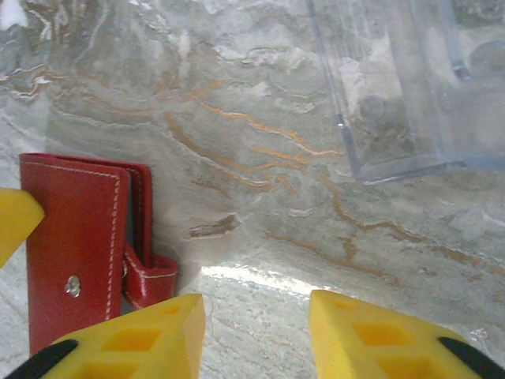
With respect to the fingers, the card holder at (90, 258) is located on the left.
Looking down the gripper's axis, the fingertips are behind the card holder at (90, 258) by 31 millimeters.
